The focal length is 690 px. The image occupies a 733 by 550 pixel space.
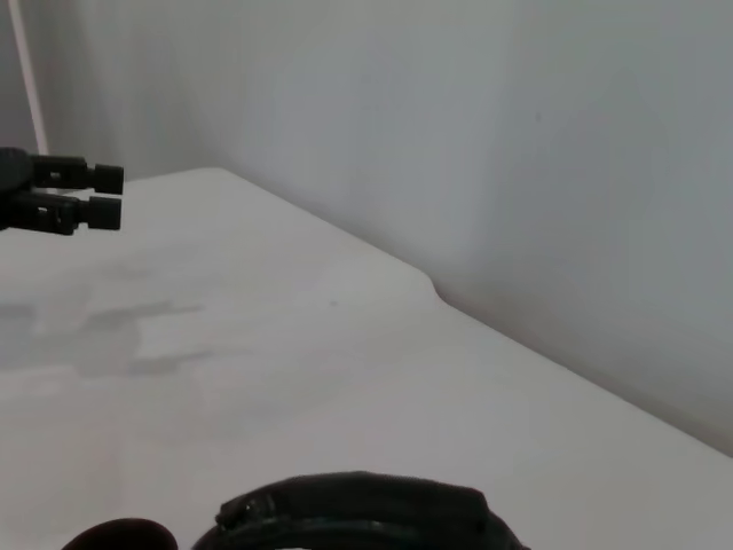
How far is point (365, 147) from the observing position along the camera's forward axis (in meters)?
0.661

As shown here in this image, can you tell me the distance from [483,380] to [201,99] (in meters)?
0.612

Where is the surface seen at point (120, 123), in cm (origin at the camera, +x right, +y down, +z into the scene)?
(-41.9, -25.4, 115.4)

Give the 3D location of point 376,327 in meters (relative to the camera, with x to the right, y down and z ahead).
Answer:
(0.001, 0.038, 0.527)

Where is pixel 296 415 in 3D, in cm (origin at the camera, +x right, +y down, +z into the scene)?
(-4.8, 8.6, 42.8)

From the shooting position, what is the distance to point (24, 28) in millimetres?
1353

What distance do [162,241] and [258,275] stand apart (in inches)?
4.97

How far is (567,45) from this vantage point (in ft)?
1.519

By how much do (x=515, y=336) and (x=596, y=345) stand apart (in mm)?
73

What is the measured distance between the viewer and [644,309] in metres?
0.464

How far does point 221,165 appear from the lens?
2.984 ft

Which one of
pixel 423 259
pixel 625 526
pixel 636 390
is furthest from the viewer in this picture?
pixel 423 259

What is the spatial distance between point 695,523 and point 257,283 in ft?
1.219

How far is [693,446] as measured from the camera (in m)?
0.411

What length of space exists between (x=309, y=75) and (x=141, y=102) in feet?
1.530

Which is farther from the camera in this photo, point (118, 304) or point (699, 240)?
point (118, 304)

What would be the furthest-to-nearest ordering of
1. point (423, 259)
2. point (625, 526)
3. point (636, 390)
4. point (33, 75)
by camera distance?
point (33, 75)
point (423, 259)
point (636, 390)
point (625, 526)

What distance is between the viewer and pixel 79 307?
0.548 metres

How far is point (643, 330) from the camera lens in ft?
1.535

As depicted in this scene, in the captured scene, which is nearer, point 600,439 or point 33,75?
point 600,439

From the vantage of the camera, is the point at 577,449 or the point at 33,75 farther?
the point at 33,75

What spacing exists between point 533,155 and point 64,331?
1.203 feet

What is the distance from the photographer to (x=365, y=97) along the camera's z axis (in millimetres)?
643
